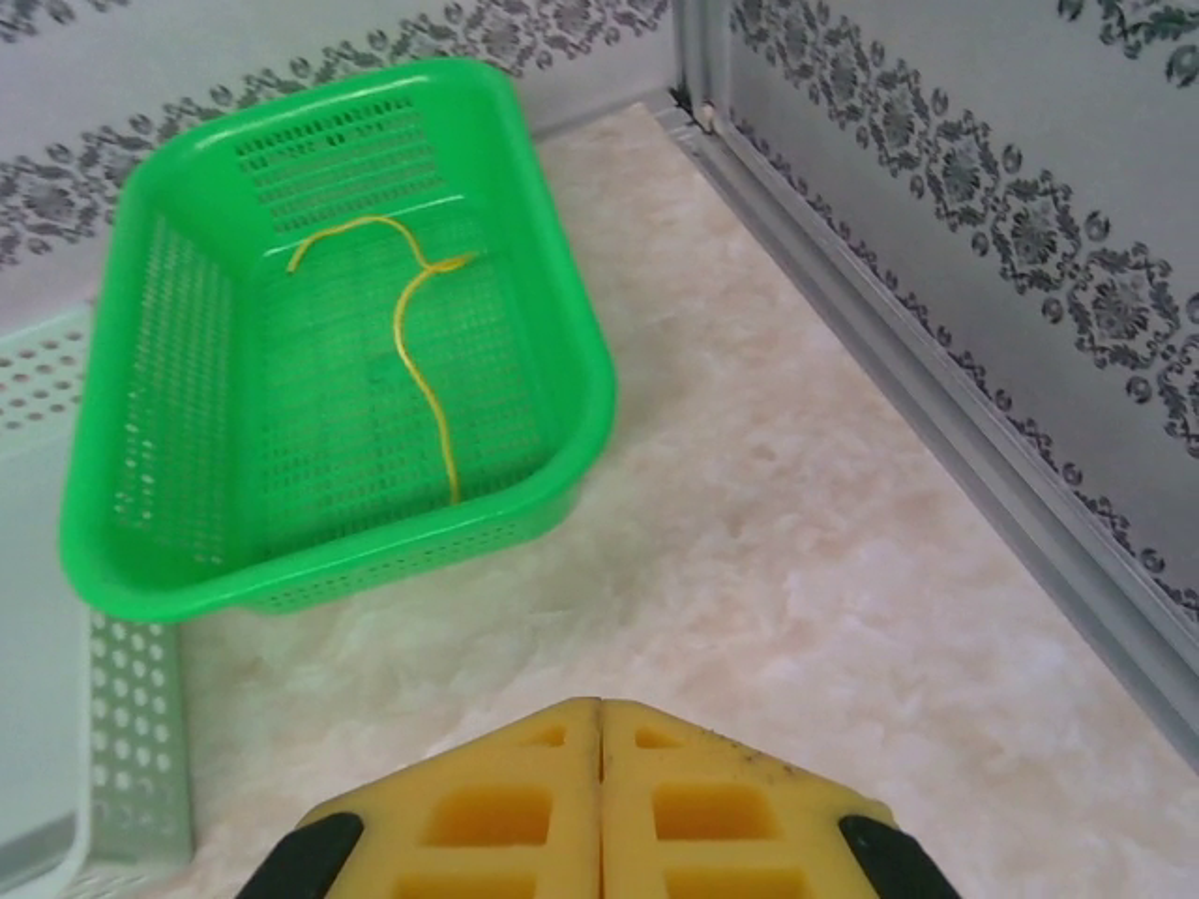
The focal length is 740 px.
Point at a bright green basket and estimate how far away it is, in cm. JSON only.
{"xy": [259, 469], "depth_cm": 45.2}
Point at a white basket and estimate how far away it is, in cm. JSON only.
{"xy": [94, 740], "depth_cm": 29.6}
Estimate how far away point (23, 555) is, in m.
0.45
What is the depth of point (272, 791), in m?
0.35
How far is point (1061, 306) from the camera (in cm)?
37.7
